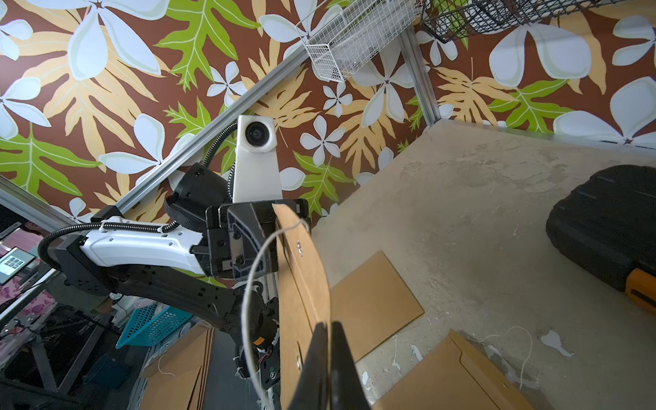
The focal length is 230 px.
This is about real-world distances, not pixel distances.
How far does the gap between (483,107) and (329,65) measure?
0.45m

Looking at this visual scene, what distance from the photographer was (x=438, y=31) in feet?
2.01

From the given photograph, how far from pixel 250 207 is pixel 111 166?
0.60 metres

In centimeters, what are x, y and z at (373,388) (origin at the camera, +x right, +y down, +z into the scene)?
(7.9, 28.7, 38.5)

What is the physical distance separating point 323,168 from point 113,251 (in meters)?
0.57

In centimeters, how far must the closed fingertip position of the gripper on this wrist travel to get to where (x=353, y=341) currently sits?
41.5

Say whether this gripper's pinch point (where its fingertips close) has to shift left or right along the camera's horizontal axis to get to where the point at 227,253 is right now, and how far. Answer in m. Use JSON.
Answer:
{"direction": "left", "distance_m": 0.098}

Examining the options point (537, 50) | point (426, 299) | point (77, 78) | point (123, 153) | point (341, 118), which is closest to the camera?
point (426, 299)

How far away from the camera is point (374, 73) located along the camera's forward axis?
28.35 inches

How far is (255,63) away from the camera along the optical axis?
0.60m

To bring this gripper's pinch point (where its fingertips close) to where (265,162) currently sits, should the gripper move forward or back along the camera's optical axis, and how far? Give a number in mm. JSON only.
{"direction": "forward", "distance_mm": 145}

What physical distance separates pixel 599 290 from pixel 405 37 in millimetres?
703

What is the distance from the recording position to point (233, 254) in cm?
21.8

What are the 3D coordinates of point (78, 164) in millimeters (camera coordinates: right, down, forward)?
(-601, -91, 556)

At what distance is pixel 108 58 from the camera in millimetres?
503

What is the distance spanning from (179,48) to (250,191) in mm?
512

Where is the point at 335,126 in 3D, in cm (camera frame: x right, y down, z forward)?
(2.8, -23.4, 74.0)

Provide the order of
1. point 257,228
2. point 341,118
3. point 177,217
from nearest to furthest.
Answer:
point 257,228 → point 177,217 → point 341,118

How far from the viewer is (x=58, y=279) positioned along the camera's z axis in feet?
1.20

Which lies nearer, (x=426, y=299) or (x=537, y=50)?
(x=426, y=299)

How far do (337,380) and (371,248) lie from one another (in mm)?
533

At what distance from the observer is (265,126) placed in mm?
227

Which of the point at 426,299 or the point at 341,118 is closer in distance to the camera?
the point at 426,299

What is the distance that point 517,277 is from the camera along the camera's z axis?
1.218 feet

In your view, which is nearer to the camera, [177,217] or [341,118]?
[177,217]

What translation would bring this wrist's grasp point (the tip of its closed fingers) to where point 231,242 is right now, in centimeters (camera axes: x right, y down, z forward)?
(-9.1, -1.7, 12.4)

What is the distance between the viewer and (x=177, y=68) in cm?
55.0
